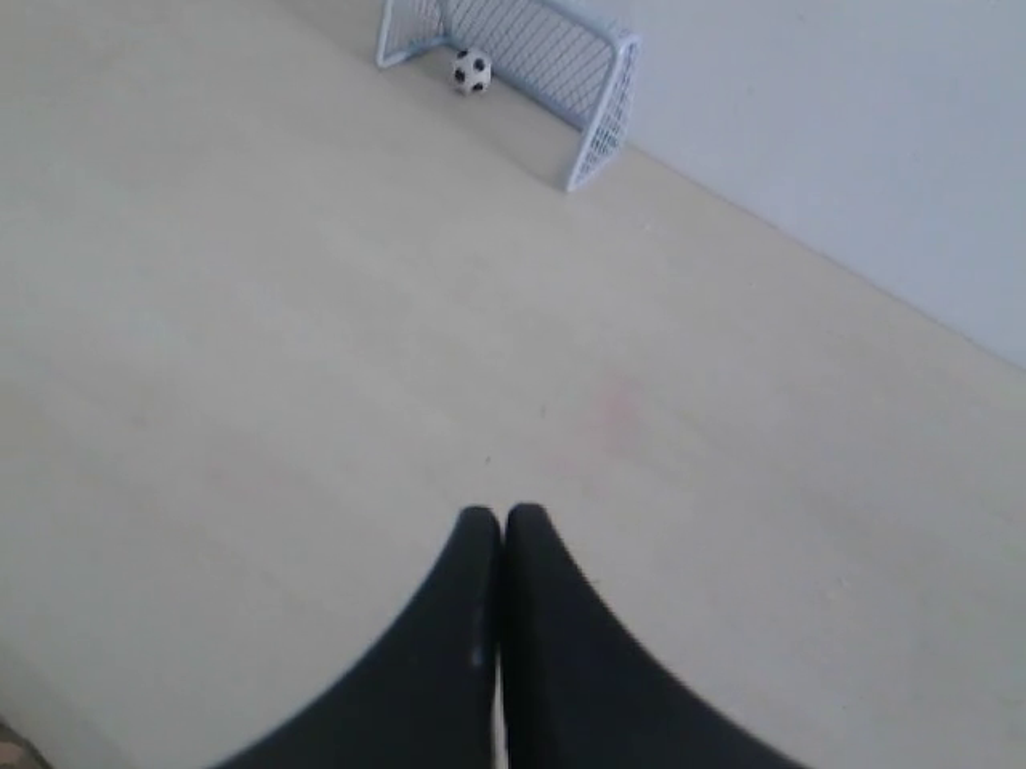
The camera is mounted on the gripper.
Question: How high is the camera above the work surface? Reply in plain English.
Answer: The lens's height over the work surface is 370 millimeters.

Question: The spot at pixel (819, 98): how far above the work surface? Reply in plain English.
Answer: The spot at pixel (819, 98) is 117 millimeters above the work surface.

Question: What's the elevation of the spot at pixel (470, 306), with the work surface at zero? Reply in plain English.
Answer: The spot at pixel (470, 306) is 0 millimeters above the work surface.

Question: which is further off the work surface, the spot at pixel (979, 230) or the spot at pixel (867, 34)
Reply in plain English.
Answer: Of the spot at pixel (979, 230) and the spot at pixel (867, 34), the spot at pixel (867, 34) is higher.

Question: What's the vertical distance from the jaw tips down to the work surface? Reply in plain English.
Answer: To bring its tips level with the work surface, the hand must descend 262 millimeters.

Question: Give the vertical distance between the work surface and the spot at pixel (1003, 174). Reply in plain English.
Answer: The spot at pixel (1003, 174) is 131 millimeters above the work surface.

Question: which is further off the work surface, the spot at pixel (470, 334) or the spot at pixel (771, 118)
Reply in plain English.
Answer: The one that's higher is the spot at pixel (771, 118).

